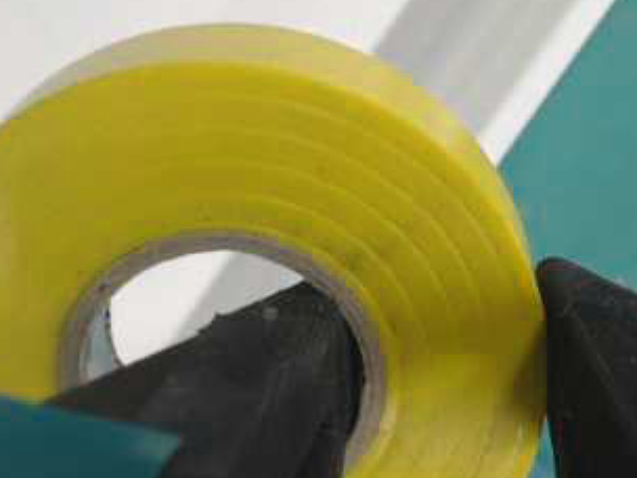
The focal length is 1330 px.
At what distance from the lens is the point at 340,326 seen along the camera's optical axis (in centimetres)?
15.1

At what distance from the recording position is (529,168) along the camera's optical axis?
0.385 metres

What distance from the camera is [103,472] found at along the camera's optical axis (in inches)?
3.34

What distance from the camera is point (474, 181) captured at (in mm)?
142

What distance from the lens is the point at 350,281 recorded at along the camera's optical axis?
14.7cm

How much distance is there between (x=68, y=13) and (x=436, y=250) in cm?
25.2

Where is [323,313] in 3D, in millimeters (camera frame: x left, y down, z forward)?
(-1, 8, 148)

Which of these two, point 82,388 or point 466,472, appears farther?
point 466,472

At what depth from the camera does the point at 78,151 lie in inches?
5.58

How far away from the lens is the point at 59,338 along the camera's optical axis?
151 millimetres

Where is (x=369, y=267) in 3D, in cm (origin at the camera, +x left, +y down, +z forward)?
(-0.6, 0.3, 14.6)

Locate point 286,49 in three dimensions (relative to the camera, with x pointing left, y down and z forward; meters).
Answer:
(0.003, -0.020, 0.144)

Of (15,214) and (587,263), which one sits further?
(587,263)

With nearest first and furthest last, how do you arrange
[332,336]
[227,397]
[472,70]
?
[227,397] → [332,336] → [472,70]

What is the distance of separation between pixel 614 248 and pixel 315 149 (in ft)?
0.871

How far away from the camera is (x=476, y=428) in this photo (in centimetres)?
15.5

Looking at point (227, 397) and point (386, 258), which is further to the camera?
point (386, 258)

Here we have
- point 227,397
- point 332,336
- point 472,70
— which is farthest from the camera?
point 472,70

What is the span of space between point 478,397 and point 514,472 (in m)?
0.011

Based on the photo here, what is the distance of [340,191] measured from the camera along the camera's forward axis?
0.468 feet

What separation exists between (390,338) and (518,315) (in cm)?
1.5

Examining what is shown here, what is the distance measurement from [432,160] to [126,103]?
0.106 ft

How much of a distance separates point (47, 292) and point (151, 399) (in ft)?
0.140
